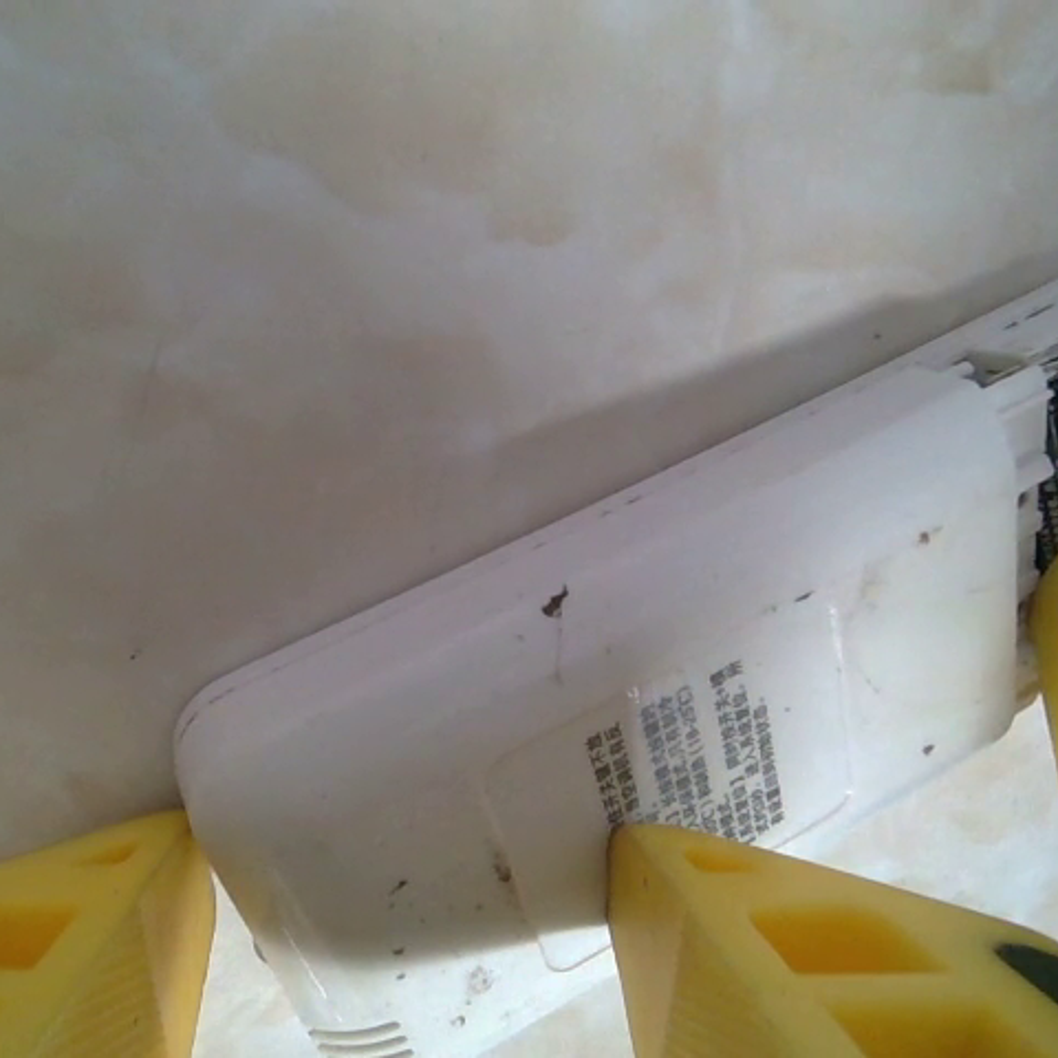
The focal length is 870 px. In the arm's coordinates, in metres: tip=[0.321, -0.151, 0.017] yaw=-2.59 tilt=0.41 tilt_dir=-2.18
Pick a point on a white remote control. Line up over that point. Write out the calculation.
White remote control: pixel (664, 706)
Going straight down, the gripper lands at: (413, 852)
Gap right in the picture ≈ 0.022 m
Gap up in the picture ≈ 0.019 m
Picture right, in the arm's axes = (cos(yaw), sin(yaw)) = (cos(-2.59), sin(-2.59)) = (-0.852, -0.524)
Picture up, in the arm's axes = (-sin(yaw), cos(yaw)) = (0.524, -0.852)
Move = gap right × picture right + gap up × picture up = 0.022 × (-0.852, -0.524) + 0.019 × (0.524, -0.852) = (-0.009, -0.028) m
Target = tip + move = (0.321, -0.151) + (-0.009, -0.028) = (0.312, -0.179) m
Length of the move = √((-0.009)² + (-0.028)²) = 0.029 m
Lined up already (within 0.02 m)? 0.029 ≥ 0.02, so no
